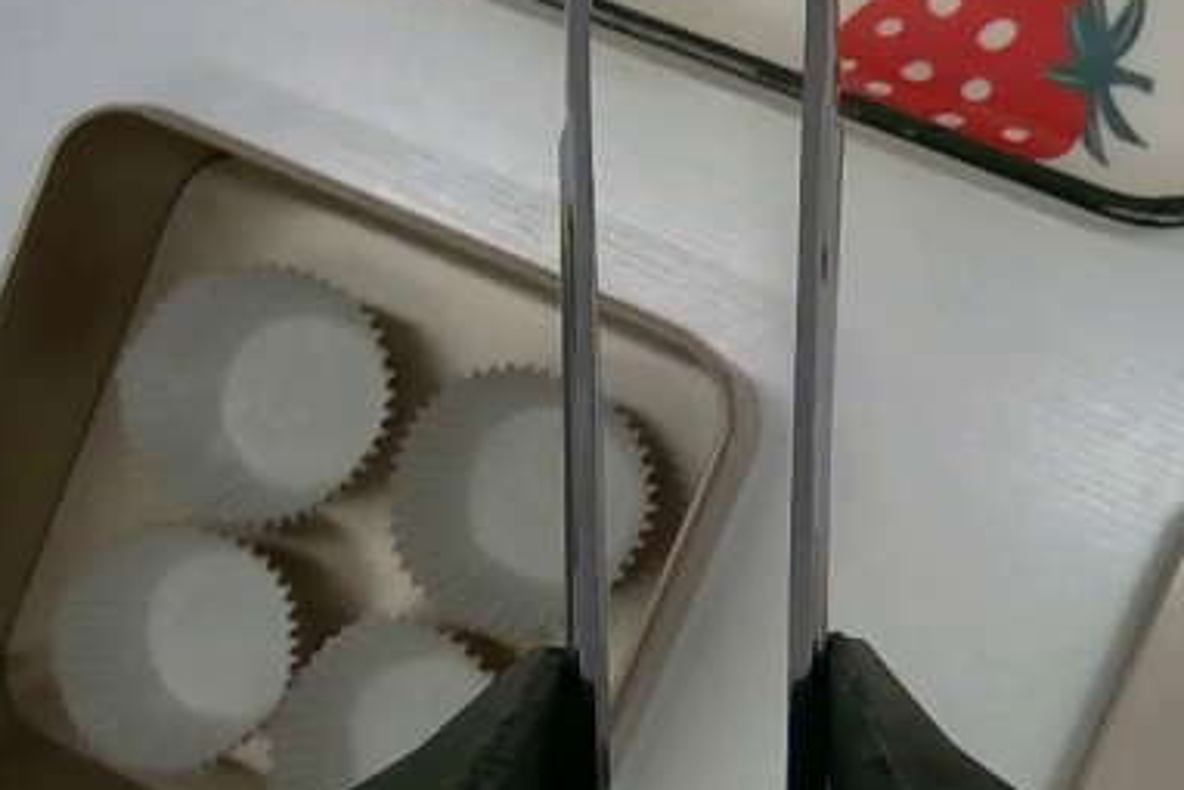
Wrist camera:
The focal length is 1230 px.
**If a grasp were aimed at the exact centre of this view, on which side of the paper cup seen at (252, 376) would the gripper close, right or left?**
right

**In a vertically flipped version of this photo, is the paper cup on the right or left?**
left

